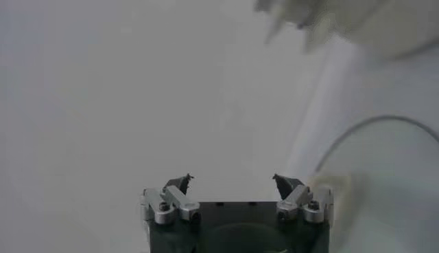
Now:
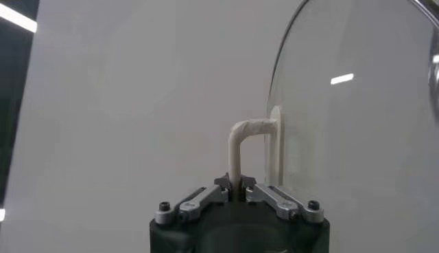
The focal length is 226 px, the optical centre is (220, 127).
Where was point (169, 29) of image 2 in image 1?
out of view
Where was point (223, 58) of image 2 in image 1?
out of view
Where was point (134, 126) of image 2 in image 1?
out of view
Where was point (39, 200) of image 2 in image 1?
out of view
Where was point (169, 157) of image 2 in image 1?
out of view
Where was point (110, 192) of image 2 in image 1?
out of view
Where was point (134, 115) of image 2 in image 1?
out of view
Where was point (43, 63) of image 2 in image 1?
out of view
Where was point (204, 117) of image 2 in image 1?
out of view
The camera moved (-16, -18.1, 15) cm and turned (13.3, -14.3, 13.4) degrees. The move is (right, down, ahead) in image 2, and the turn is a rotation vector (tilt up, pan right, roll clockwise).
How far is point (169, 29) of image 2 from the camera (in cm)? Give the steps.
Match in image 1: out of view, so can't triangulate
Estimated depth ≈ 60.7 cm
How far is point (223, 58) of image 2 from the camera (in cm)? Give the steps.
Match in image 1: out of view, so can't triangulate
Estimated depth ≈ 54.3 cm
